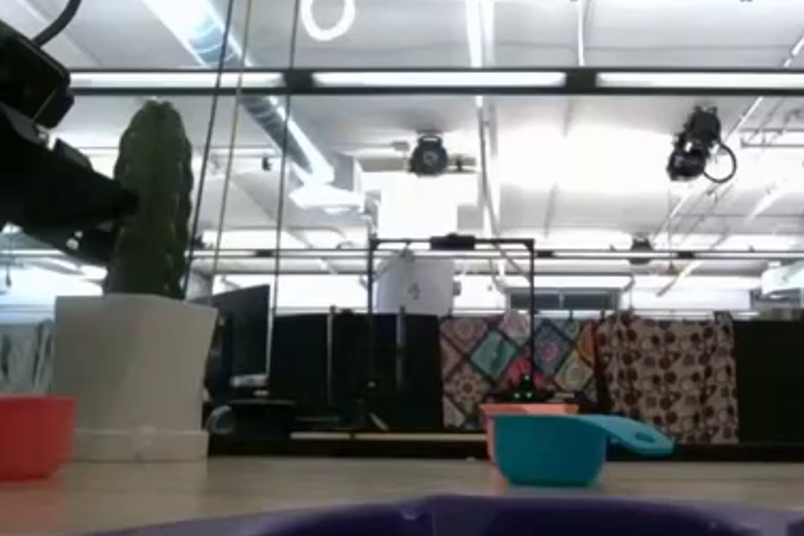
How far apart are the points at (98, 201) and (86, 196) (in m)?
0.007
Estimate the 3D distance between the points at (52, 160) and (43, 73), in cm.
8.6
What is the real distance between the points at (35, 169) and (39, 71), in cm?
8.5
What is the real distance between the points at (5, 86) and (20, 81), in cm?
0.9
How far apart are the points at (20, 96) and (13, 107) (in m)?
0.007
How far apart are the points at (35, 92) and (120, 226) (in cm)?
9.5
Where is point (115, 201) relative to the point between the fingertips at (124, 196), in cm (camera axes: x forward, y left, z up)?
-0.7, 0.1, -0.4
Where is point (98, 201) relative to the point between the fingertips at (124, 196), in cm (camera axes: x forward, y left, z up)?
-1.1, 0.8, -0.5
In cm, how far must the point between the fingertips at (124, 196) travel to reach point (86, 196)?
1.8
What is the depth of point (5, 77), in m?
0.392
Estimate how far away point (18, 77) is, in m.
0.398
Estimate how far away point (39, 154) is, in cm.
36.2
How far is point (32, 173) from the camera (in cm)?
36.2
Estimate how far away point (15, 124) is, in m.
0.366
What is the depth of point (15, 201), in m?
0.357
